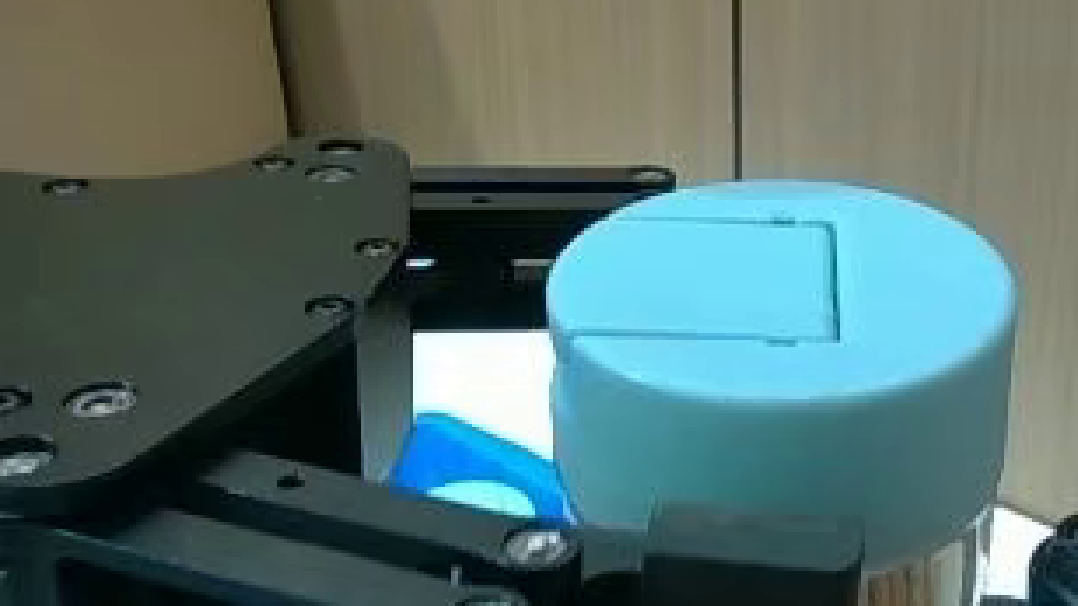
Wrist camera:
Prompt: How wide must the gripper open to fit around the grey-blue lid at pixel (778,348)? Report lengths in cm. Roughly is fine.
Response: 4 centimeters

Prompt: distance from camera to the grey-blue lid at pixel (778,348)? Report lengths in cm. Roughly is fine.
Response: 12 centimeters

